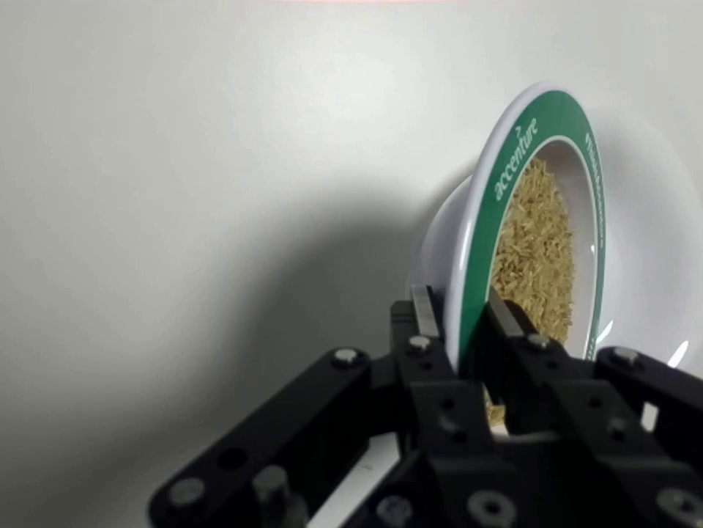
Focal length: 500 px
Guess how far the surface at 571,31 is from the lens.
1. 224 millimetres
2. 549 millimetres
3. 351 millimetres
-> 3
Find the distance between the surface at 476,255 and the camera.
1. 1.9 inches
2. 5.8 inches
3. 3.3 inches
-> 2
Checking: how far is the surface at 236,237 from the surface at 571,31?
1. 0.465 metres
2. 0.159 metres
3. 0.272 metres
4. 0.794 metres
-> 3
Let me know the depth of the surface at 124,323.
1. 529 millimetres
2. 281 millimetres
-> 2
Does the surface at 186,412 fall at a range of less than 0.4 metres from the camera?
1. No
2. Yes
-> 2
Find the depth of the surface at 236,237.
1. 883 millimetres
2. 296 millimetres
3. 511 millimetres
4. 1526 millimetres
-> 2
